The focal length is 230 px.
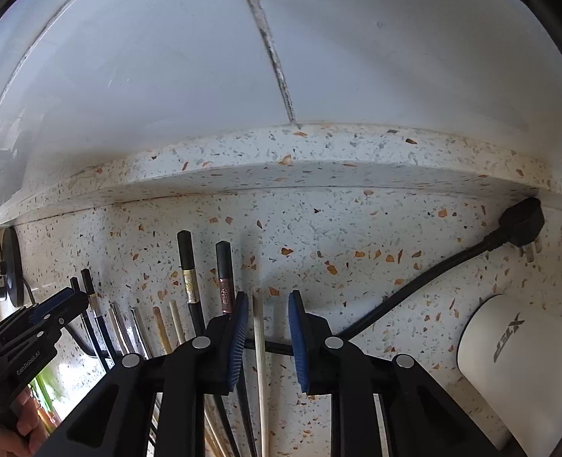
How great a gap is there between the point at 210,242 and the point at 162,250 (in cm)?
3.9

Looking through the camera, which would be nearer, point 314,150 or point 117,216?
point 314,150

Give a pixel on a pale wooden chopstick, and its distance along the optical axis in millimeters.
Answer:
(259, 337), 126 millimeters

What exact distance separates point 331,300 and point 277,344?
0.04 metres

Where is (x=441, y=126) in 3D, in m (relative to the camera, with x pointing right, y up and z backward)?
(0.063, 0.041, -0.070)

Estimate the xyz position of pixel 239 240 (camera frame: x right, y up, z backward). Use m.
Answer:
(-0.025, -0.007, -0.137)

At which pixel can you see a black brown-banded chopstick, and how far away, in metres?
(223, 277), 0.122 metres

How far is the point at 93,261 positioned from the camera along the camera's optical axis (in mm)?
160

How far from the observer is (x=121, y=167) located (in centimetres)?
10.0

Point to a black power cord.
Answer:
(406,292)

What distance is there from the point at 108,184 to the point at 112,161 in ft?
0.04

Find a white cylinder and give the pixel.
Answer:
(520,368)

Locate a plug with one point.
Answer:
(520, 220)

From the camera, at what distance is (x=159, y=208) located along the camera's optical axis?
0.15 metres

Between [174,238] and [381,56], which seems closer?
[381,56]

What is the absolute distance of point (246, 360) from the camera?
0.13 metres

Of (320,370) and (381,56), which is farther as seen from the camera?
(320,370)

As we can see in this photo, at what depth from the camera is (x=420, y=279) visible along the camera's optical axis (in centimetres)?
11.5

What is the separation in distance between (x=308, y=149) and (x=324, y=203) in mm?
49

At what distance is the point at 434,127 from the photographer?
2.82 inches

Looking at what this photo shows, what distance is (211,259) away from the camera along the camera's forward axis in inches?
5.49

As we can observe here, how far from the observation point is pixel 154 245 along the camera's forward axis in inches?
5.79
